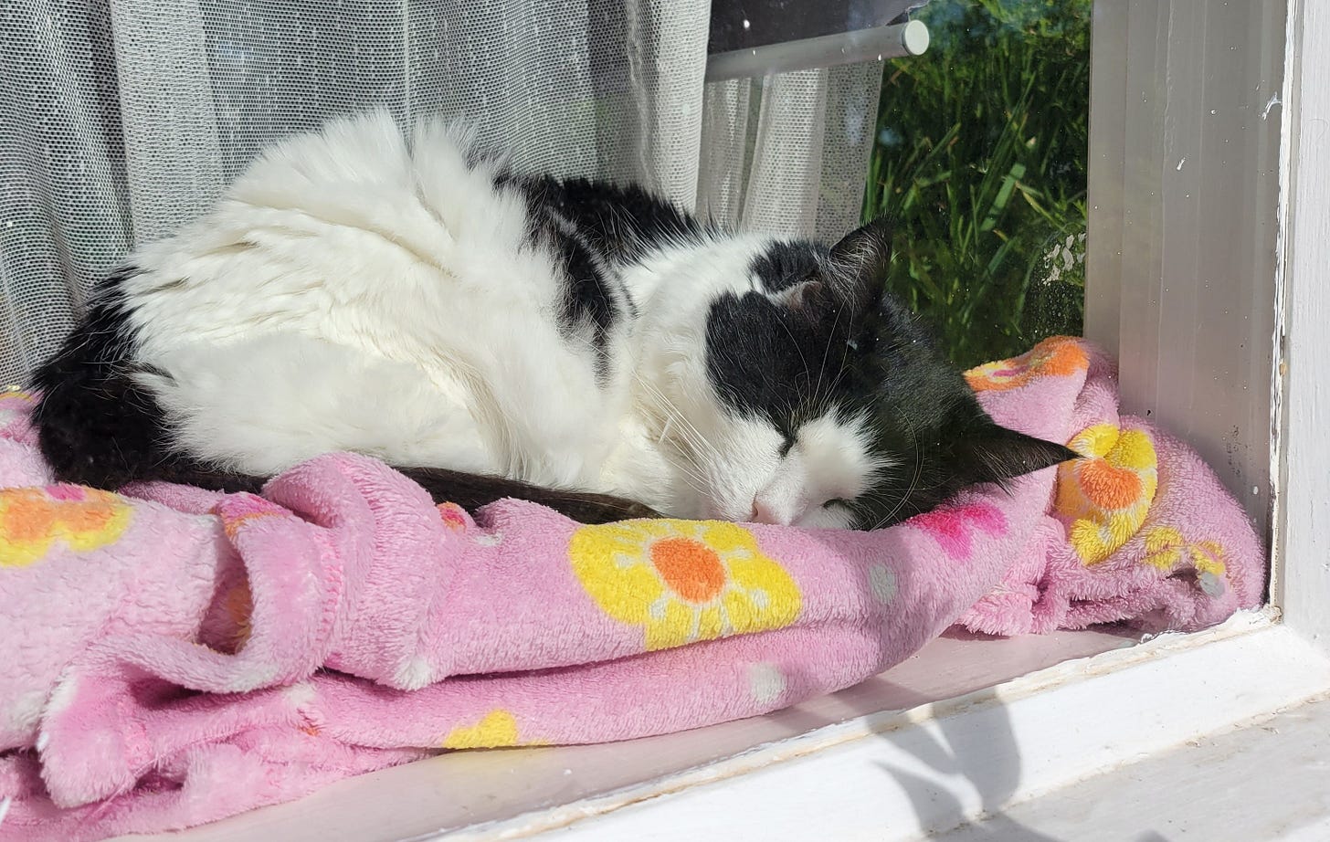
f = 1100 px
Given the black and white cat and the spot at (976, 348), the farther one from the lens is the spot at (976, 348).
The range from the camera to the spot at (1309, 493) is 430 mm.
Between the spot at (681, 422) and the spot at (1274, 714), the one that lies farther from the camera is the spot at (681, 422).
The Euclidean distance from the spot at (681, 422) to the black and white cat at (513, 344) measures 87 mm.
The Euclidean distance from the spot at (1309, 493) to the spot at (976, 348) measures 218 mm.
